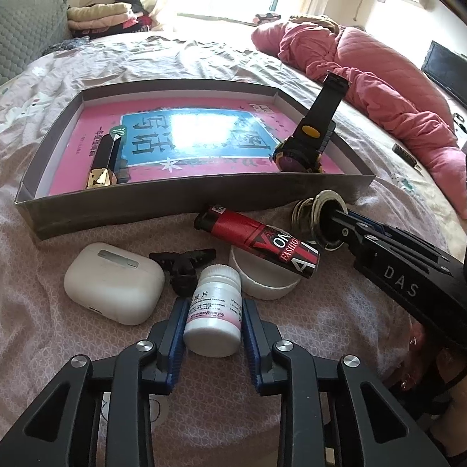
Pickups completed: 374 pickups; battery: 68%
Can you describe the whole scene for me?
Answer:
Various small things are spread over a pale, wrinkled bed cover, including a small white bottle, a white oval case and a red tube. Behind them is a shallow grey-edged tray with a pink and blue base, holding a black-strapped watch and another small item. Pink bedding and a pile of folded fabric can be seen farther back in the bright room.
How wide should I open the fingers to get around the bottle @ x=215, y=308 in centimetres?
Answer:
about 2.5 cm
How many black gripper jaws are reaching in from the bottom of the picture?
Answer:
There are two black gripper jaws reaching in.
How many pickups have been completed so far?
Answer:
So far, 374 pickups have been completed.
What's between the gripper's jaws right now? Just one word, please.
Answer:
Bottle
